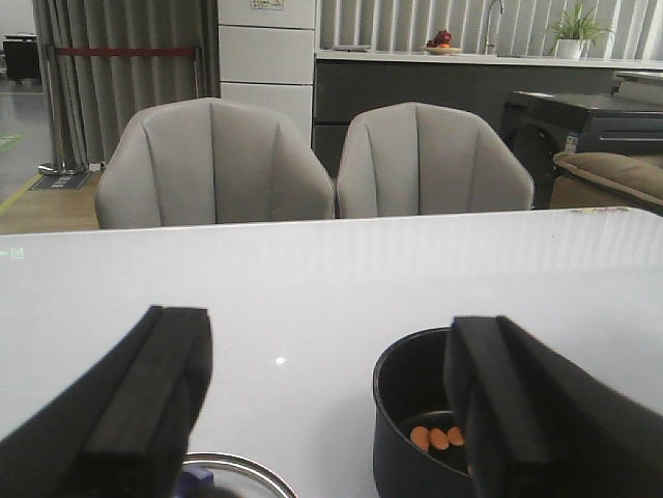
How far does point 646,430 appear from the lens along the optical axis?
2.70 inches

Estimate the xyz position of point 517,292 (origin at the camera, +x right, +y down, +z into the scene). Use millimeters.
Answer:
(254, 91, 702)

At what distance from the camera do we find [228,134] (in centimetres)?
115.0

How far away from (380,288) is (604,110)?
161.7 cm

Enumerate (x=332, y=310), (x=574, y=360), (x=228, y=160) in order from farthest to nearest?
(x=228, y=160) → (x=332, y=310) → (x=574, y=360)

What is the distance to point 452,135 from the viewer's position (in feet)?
4.132

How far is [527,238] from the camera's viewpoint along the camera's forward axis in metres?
0.887

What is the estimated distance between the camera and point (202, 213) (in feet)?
3.770

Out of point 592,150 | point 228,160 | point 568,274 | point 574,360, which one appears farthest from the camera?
point 592,150

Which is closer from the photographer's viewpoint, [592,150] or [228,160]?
[228,160]

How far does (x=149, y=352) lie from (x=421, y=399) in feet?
1.317

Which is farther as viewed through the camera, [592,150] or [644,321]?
[592,150]

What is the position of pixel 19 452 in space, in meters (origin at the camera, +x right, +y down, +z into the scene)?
(-0.041, 0.029, 0.066)

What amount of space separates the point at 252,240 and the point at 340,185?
1.163ft

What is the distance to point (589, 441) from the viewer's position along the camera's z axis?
2.79 inches

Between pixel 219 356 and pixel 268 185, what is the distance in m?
0.659

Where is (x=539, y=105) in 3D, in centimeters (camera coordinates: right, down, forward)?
(88.4, -51.5, 218.6)

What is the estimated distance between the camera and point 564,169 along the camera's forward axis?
75.22 inches

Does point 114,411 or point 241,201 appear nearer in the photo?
point 114,411

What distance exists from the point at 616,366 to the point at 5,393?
0.607 m

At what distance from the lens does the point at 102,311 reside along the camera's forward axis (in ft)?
2.001

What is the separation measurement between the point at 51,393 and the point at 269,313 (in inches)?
9.44

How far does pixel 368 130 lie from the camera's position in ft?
3.995
